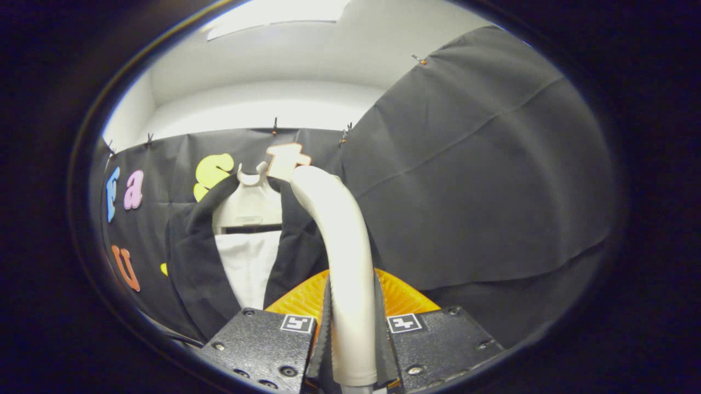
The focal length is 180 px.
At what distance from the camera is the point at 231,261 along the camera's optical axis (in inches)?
7.96

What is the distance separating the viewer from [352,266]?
102 millimetres

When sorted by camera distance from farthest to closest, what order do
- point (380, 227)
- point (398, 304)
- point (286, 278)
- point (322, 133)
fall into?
point (322, 133), point (380, 227), point (286, 278), point (398, 304)

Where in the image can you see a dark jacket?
[191, 262]

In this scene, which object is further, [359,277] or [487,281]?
[487,281]

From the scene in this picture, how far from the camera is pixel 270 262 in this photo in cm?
21.9

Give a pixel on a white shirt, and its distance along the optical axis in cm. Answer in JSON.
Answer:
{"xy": [250, 268], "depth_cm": 20.8}

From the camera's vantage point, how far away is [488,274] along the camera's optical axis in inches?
10.04

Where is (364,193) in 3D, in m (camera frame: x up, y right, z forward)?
(0.023, 0.032, 0.639)

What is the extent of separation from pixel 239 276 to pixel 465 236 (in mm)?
427

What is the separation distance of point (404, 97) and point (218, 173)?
0.759 metres

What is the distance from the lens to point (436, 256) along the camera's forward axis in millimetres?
368

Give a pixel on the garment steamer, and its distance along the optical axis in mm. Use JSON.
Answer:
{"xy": [339, 241], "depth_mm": 110}

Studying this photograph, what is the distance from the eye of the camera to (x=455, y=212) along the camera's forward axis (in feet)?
1.108

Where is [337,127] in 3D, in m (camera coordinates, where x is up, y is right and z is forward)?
(0.466, -0.105, 0.930)

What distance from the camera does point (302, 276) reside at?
0.209 metres

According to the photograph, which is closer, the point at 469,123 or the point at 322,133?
the point at 469,123

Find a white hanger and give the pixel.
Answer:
(252, 202)

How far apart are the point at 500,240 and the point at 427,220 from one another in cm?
19.0

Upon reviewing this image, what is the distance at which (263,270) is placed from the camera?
0.212 meters

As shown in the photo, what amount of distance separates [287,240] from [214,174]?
59.6cm
